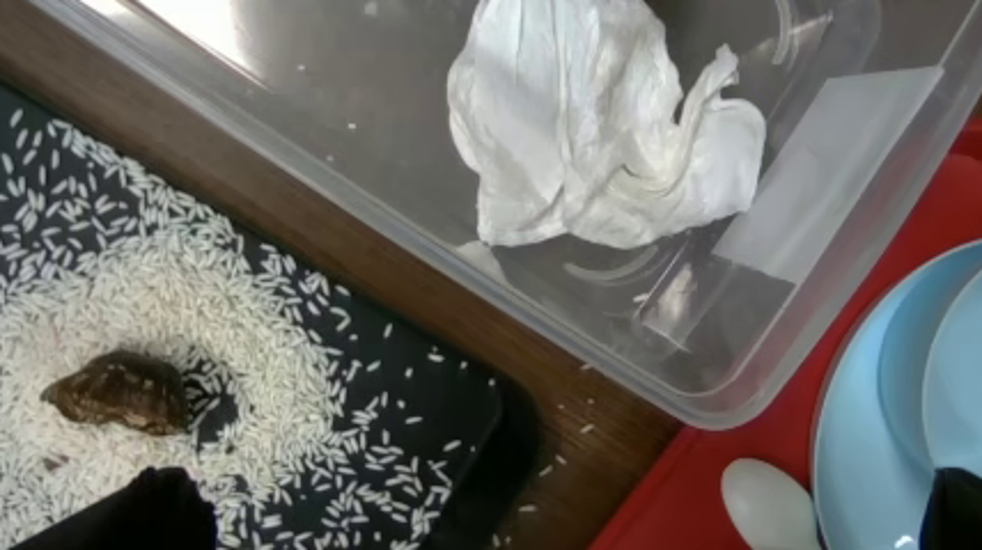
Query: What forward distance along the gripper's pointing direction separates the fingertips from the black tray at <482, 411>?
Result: 0.166 meters
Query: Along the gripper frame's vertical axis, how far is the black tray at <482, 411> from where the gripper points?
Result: 0.118 meters down
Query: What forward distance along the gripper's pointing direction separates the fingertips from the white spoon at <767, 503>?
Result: 0.165 meters
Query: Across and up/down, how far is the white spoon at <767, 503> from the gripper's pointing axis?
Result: 0.086 meters to the right; 0.165 meters down
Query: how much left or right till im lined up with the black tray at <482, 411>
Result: 0.033 meters to the left
